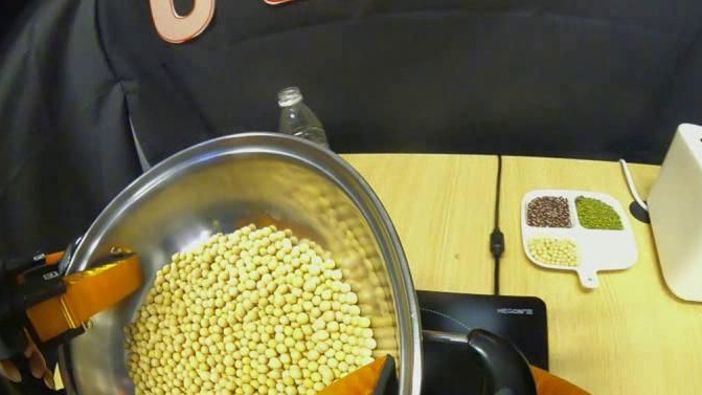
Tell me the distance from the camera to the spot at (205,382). ~168 mm.
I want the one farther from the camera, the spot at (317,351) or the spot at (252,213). The spot at (252,213).
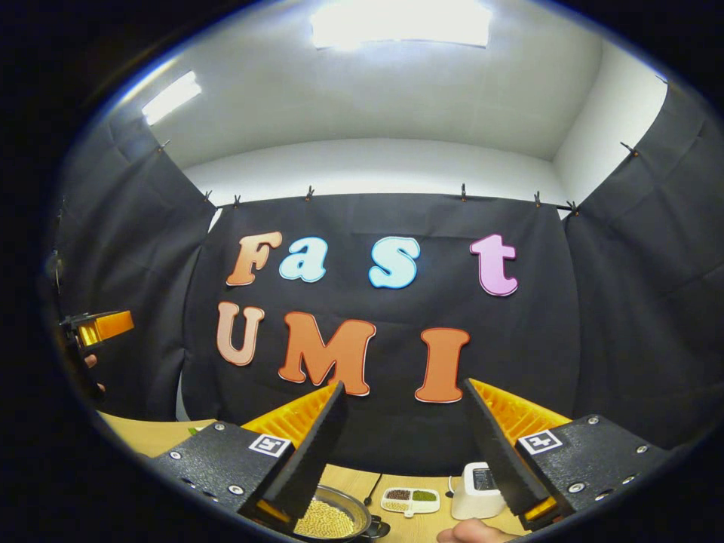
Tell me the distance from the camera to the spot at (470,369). ~646 mm.
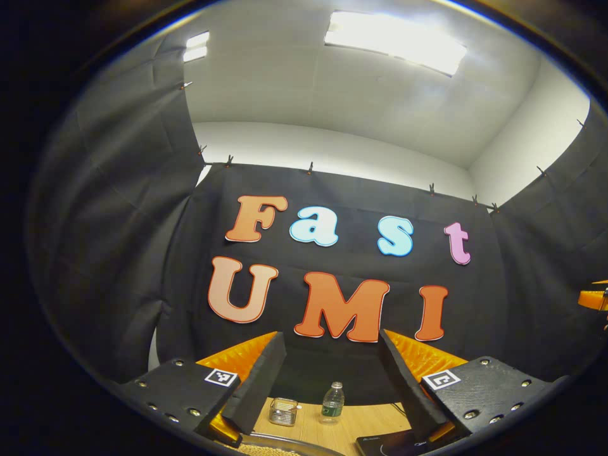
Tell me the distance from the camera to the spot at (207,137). ~1608 mm.
